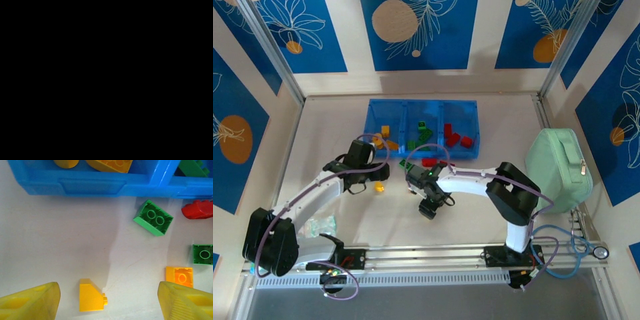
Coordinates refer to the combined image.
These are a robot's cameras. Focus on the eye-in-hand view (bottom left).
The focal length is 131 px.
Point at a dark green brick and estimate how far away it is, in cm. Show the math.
Location: (203, 254)
Endpoints: (202, 244), (202, 264)
Span in the image = 264 − 244 = 20 px
Actual span ≈ 3.1 cm
Depth = focal length × actual span ÷ span in the image = 131 × 3.1 ÷ 20 = 20.3 cm
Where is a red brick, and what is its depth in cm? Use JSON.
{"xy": [199, 209], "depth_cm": 19.2}
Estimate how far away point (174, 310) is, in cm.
7.2
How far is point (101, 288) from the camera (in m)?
0.186
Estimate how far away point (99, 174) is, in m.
0.140
